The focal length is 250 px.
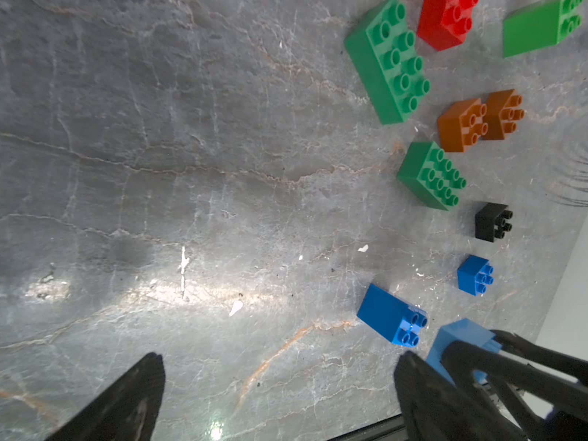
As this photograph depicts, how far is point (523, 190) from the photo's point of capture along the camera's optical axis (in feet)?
1.19

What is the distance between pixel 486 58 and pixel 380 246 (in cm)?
19.7

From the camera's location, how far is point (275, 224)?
16.4 cm

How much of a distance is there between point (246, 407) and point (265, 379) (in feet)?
0.08

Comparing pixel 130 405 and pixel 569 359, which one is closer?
pixel 130 405

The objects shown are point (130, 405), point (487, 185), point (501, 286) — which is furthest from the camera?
point (501, 286)

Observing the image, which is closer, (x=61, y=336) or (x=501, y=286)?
(x=61, y=336)

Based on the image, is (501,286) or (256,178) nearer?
(256,178)

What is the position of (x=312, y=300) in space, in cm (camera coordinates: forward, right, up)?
(19.7, 1.4, -6.0)

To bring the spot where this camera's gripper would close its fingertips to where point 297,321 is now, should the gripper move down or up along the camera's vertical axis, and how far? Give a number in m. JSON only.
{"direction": "down", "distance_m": 0.023}

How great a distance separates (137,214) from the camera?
0.393ft

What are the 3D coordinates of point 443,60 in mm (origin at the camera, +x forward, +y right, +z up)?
(217, 124, 126)

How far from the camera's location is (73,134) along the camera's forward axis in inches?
3.96

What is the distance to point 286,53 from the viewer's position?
5.64 inches

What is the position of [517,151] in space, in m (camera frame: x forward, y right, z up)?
(0.327, 0.276, 0.081)

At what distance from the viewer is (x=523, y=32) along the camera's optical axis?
24.5 cm

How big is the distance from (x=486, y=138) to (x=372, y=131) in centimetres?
16.3

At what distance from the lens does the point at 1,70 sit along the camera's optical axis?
0.09m

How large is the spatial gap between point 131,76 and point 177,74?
0.02 m

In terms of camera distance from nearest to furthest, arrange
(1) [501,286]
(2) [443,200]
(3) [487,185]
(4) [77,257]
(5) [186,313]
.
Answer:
(4) [77,257] → (5) [186,313] → (2) [443,200] → (3) [487,185] → (1) [501,286]

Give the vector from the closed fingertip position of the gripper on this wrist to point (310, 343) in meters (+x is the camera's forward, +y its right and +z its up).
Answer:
(0.111, 0.020, -0.044)

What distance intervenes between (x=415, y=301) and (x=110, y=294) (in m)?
0.28

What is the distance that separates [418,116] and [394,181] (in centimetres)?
5.4

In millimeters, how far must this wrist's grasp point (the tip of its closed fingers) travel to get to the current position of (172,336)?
83

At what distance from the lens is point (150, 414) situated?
0.08 m

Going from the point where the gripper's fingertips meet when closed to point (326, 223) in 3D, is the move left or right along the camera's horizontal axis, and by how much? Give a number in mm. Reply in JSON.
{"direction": "right", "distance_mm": 30}

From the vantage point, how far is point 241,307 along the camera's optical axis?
6.42 inches
